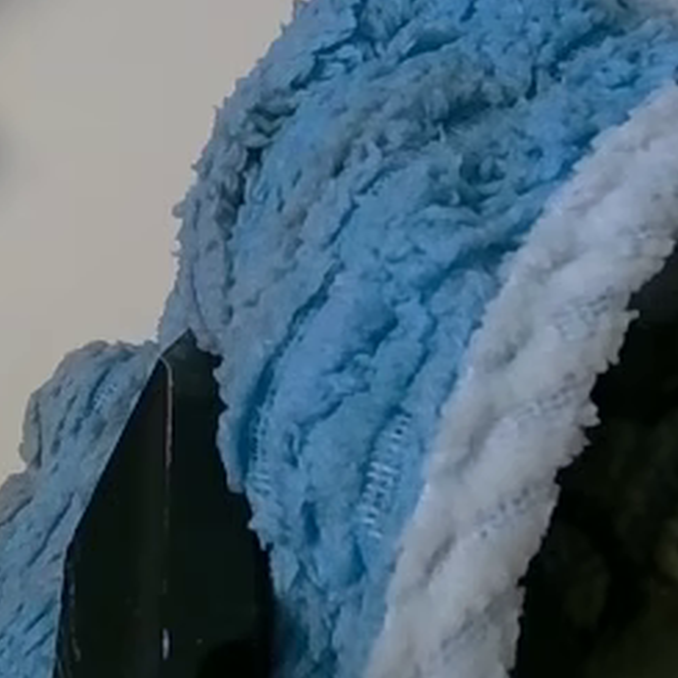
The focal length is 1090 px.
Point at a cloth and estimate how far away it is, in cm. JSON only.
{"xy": [629, 242], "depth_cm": 8.0}
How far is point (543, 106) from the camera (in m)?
0.096
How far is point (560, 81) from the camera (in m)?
0.100
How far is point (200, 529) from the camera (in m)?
0.088
